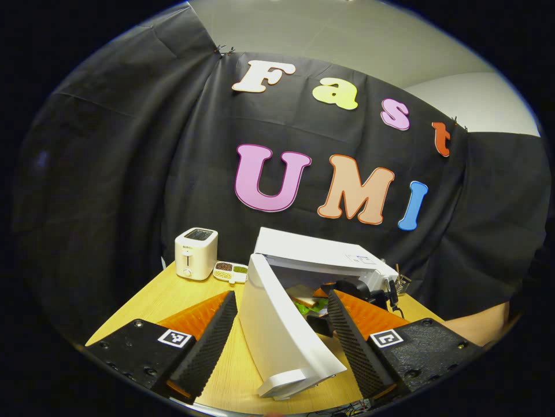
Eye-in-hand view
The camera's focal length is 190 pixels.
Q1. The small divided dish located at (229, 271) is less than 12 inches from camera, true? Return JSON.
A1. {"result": false}

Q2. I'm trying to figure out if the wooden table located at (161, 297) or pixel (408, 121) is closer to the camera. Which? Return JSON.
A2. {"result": "wooden table located at (161, 297)"}

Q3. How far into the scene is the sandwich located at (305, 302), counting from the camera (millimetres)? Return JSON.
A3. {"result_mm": 451}

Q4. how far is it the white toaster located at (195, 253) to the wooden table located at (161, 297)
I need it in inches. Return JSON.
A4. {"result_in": 7.6}

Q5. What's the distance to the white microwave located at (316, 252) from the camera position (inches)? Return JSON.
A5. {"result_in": 18.6}

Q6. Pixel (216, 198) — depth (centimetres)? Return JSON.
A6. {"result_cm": 75.6}

